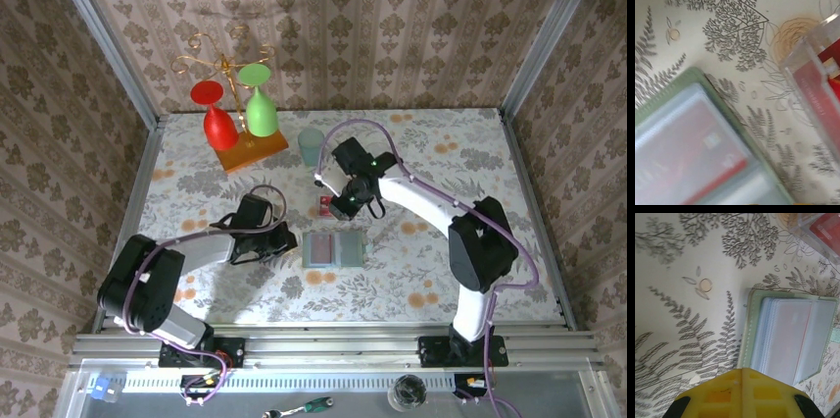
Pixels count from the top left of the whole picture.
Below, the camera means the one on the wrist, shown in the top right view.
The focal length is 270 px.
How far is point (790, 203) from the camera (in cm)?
18.4
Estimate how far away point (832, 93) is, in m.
0.158
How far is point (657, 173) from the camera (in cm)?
18.4
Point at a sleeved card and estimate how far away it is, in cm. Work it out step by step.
Pixel: (678, 156)
Edge pixels: (645, 120), (702, 196)
Size in pixels = √((702 − 645)² + (196 − 120)²) = 95 px
True size ≈ 6.6 cm
Distance = focal length × true size / size in pixels = 270 × 6.6 / 95 = 18.8 cm
